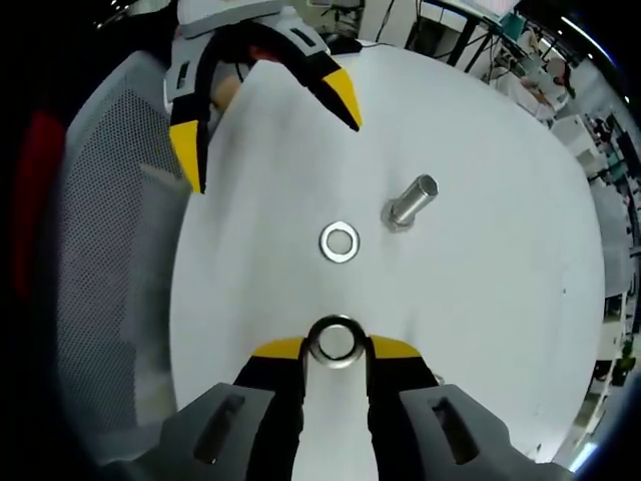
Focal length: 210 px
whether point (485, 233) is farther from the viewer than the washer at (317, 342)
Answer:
yes
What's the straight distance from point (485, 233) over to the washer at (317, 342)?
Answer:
approx. 216 mm
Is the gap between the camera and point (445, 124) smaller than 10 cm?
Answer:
no
